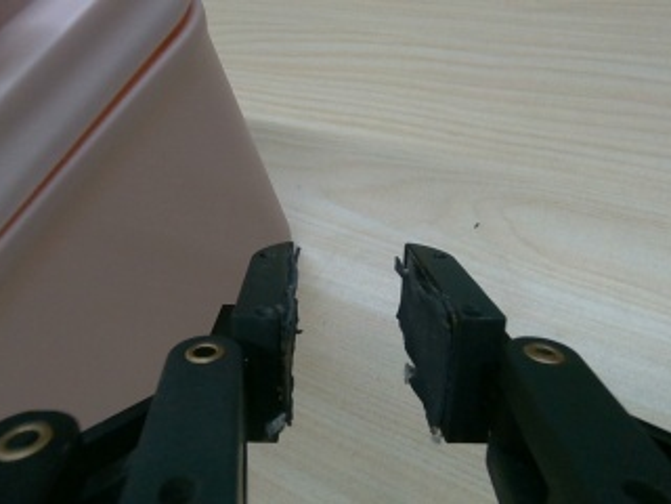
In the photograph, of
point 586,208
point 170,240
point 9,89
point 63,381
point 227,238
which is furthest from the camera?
point 586,208

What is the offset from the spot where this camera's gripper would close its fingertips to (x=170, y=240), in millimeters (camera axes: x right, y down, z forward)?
(-52, -10, 23)

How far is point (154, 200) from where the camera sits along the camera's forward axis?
4.86 inches

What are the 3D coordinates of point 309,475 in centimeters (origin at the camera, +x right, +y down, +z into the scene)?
(-1.0, 8.6, 17.5)

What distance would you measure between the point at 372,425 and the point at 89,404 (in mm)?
108

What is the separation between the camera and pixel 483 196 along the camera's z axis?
0.744 ft

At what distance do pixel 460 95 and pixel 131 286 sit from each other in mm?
213

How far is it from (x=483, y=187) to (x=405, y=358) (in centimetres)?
9.5

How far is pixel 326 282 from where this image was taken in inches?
8.53

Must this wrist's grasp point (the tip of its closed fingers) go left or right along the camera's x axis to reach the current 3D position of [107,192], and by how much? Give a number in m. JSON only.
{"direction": "left", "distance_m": 0.058}

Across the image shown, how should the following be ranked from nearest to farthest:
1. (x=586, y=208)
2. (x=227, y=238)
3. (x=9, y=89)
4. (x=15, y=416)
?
(x=15, y=416)
(x=9, y=89)
(x=227, y=238)
(x=586, y=208)

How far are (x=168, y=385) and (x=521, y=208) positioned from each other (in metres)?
0.20

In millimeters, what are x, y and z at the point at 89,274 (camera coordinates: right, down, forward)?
(-62, 6, 111)

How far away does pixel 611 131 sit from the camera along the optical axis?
233mm

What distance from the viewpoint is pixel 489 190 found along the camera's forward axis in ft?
0.75

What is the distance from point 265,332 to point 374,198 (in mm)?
170

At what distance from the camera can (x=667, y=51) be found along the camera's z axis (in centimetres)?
25.4

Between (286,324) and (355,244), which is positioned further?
(355,244)

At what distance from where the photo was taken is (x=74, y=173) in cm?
9.7

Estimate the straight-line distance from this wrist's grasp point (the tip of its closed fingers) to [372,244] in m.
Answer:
0.11

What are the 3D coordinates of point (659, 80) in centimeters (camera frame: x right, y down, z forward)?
(16.7, -8.9, 24.4)

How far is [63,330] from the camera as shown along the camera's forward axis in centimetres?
11.0

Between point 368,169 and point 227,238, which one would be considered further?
point 368,169

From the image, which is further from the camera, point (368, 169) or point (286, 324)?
point (368, 169)

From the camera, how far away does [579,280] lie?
0.20 m

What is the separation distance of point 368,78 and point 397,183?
8.6cm

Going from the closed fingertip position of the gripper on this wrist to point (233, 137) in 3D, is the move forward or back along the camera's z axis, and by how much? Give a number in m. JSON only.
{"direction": "forward", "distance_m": 0.035}
